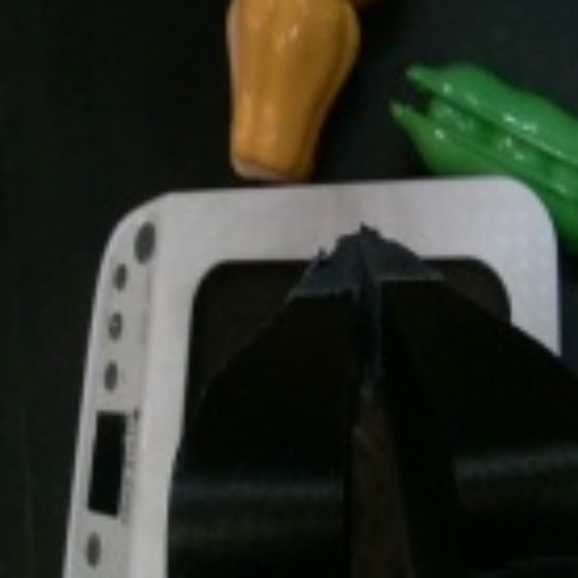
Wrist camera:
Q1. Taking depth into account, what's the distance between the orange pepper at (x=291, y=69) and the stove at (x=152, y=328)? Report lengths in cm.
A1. 9.5cm

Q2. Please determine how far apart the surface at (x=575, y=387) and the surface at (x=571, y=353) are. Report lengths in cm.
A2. 15.7cm

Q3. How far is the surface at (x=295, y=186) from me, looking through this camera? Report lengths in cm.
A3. 25.8cm

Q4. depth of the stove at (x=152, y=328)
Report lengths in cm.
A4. 26.8cm

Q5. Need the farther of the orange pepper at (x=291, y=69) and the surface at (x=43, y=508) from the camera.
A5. the surface at (x=43, y=508)

